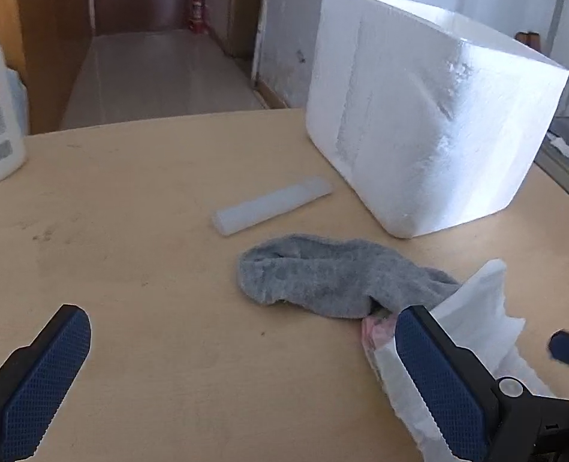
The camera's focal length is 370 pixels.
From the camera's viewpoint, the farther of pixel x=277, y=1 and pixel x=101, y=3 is pixel x=101, y=3.
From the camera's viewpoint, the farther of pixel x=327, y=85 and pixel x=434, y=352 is pixel x=327, y=85.
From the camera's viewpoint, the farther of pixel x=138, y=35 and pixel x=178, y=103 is pixel x=138, y=35.
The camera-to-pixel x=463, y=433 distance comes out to 0.2 ft.
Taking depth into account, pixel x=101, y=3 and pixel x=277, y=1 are 7.5 ft apart.
